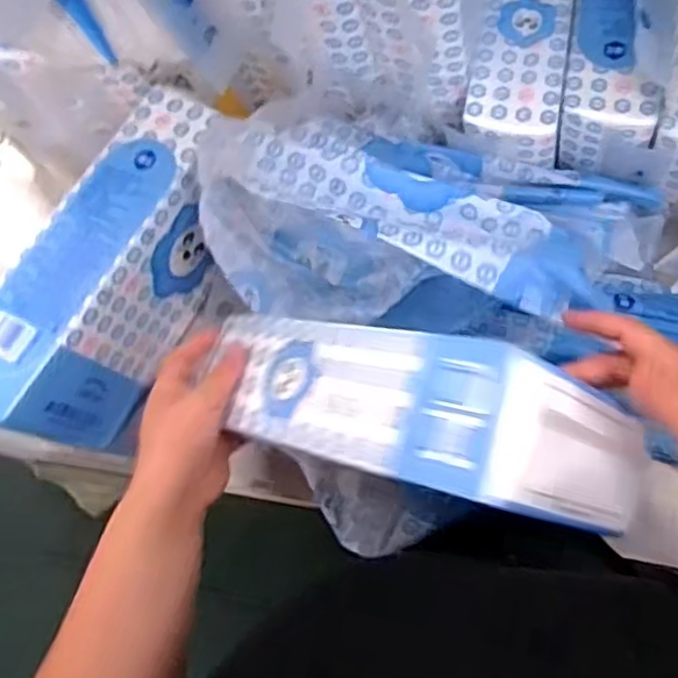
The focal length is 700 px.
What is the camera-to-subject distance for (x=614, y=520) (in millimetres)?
445

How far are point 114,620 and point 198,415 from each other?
5.36 inches

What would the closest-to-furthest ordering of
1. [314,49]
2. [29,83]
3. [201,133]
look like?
[314,49], [201,133], [29,83]

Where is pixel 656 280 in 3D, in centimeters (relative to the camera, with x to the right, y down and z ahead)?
(31.8, -5.8, 66.0)

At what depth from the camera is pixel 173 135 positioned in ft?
2.187

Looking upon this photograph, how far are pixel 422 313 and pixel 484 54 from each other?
9.94 inches

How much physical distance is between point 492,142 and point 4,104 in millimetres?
539

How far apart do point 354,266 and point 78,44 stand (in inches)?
13.48

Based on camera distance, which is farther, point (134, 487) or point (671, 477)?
point (671, 477)

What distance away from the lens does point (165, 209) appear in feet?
2.157

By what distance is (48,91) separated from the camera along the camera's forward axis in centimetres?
77.3

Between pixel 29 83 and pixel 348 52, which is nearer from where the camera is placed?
pixel 348 52

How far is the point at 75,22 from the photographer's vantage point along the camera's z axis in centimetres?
65.4

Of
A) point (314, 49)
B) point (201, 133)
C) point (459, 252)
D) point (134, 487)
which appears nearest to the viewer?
point (459, 252)

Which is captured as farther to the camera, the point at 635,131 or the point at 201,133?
the point at 201,133

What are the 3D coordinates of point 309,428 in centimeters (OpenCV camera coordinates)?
(-1.5, 5.6, 50.4)

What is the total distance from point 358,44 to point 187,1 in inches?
5.82

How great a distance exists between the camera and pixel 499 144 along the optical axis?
61.6cm

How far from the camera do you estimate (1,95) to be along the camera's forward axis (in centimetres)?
79.5

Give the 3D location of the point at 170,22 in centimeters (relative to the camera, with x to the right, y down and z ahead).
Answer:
(-14.5, -27.8, 61.1)

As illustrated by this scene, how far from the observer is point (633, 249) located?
2.101ft

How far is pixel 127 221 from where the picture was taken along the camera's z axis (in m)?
0.668

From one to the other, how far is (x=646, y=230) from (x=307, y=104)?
13.49 inches
